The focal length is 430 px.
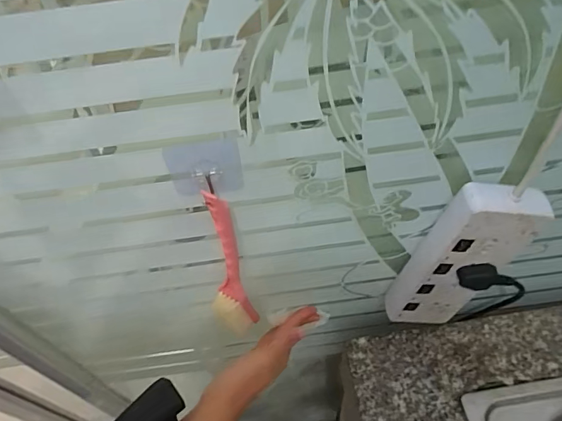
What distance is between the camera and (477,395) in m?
0.48

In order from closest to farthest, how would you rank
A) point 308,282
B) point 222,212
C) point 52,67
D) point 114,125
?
point 52,67, point 114,125, point 222,212, point 308,282

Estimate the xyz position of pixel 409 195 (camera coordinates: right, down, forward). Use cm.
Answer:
(11.5, -1.3, 38.4)

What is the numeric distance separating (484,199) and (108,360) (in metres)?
0.54

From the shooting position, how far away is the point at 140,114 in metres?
0.28

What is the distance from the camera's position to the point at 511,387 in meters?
0.48

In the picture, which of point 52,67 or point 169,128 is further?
point 169,128

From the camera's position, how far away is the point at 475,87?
0.975ft

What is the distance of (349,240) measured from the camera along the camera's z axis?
0.43m

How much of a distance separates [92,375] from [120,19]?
1.904ft

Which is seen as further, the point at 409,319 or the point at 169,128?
the point at 409,319

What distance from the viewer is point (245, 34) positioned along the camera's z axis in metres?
0.25

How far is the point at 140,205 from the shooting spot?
354 millimetres

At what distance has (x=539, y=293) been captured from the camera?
587mm

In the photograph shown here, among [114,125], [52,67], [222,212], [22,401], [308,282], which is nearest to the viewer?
[52,67]

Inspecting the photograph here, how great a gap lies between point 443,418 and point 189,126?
16.23 inches

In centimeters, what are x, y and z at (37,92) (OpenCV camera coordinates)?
(-14.9, -7.2, 26.1)

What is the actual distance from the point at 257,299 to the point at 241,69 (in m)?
0.30

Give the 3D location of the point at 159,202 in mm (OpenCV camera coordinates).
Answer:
(-101, -7, 353)

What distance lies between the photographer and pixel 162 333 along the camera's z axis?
0.57 m

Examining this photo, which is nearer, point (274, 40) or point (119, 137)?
point (274, 40)

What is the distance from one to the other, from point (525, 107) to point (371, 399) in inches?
13.65

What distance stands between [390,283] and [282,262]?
0.15m
